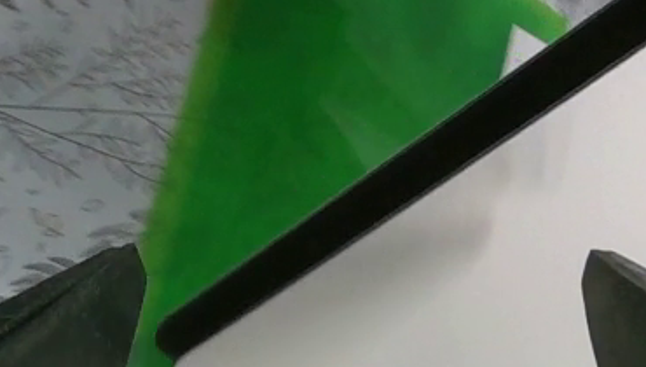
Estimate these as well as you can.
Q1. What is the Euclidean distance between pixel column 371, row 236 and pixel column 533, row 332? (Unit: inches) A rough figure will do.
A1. about 3 inches

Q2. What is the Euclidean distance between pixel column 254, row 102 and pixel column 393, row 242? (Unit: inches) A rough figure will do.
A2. about 8 inches

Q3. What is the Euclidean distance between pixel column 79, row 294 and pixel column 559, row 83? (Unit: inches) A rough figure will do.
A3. about 4 inches

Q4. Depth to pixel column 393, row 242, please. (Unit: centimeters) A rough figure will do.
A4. about 15 centimeters

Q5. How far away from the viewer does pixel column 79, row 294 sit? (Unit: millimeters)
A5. about 121 millimeters

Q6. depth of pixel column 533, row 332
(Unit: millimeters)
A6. about 190 millimeters

